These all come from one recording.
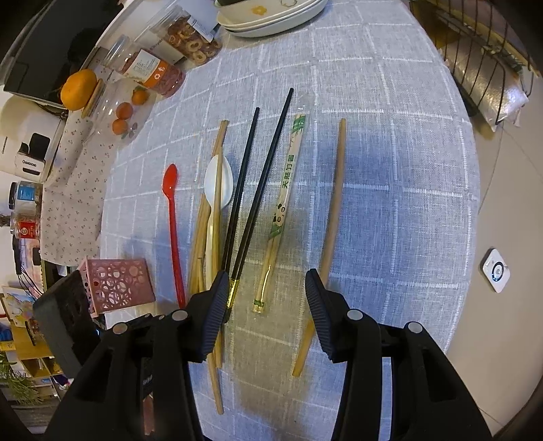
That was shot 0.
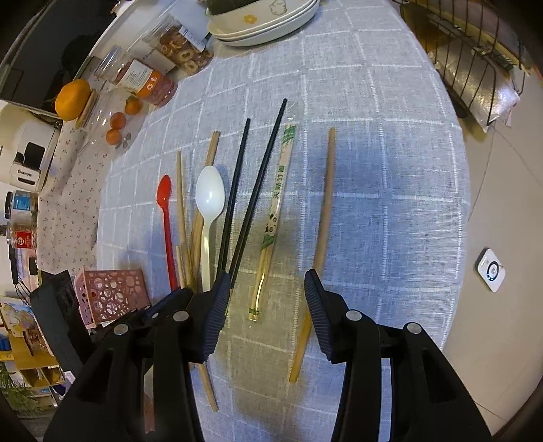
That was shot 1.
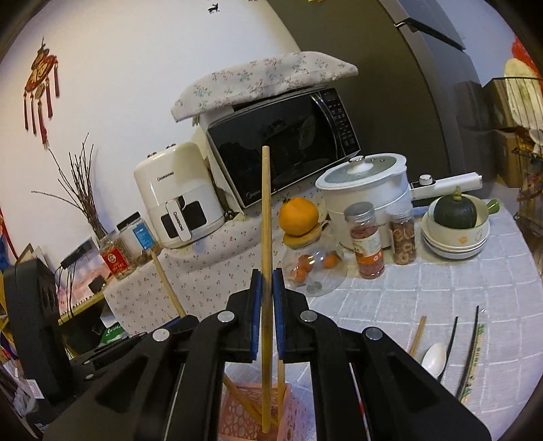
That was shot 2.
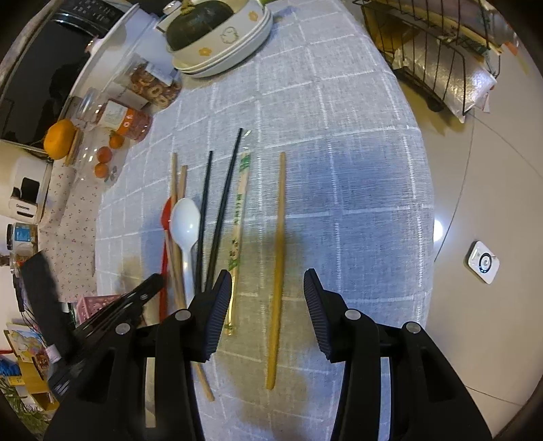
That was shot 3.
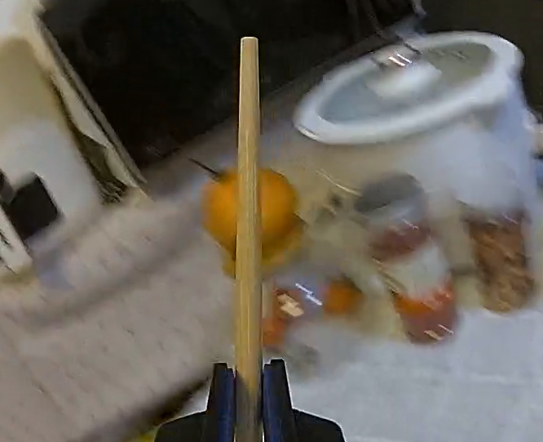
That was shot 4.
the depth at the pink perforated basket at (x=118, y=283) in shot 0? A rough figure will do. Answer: The pink perforated basket at (x=118, y=283) in shot 0 sits 22 centimetres from the camera.
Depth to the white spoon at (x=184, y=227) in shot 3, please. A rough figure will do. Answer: Relative to the camera, the white spoon at (x=184, y=227) in shot 3 sits at a depth of 22 centimetres.
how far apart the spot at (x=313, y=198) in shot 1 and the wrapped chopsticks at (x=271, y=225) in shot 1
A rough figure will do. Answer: Going straight from the spot at (x=313, y=198) in shot 1 to the wrapped chopsticks at (x=271, y=225) in shot 1 covers 4 centimetres.
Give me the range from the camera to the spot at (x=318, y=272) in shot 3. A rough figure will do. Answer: Relative to the camera, the spot at (x=318, y=272) in shot 3 sits at a depth of 17 centimetres.
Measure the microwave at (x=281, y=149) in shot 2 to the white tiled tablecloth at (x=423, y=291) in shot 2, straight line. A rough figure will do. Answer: The microwave at (x=281, y=149) in shot 2 and the white tiled tablecloth at (x=423, y=291) in shot 2 are 49 centimetres apart.
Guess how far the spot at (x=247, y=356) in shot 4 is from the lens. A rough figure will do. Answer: The range from the camera to the spot at (x=247, y=356) in shot 4 is 12 centimetres.
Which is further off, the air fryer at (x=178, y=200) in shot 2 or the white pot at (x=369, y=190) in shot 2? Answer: Ranking the air fryer at (x=178, y=200) in shot 2 and the white pot at (x=369, y=190) in shot 2 by depth, the farther comes out as the air fryer.
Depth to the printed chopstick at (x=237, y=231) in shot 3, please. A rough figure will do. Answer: From the lens, the printed chopstick at (x=237, y=231) in shot 3 is about 20 centimetres away.
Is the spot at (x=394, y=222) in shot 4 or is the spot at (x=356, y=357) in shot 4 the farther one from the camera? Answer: Between the spot at (x=356, y=357) in shot 4 and the spot at (x=394, y=222) in shot 4, the one that lies farther from the camera is the spot at (x=356, y=357) in shot 4.
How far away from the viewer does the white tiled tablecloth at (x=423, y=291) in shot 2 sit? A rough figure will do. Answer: The depth at the white tiled tablecloth at (x=423, y=291) in shot 2 is 27 centimetres.
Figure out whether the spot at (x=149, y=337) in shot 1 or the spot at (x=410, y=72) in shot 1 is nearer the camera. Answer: Between the spot at (x=149, y=337) in shot 1 and the spot at (x=410, y=72) in shot 1, the nearer to the camera turns out to be the spot at (x=149, y=337) in shot 1.
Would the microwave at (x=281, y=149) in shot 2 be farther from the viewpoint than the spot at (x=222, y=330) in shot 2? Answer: Yes
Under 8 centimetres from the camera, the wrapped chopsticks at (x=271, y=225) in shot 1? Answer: No
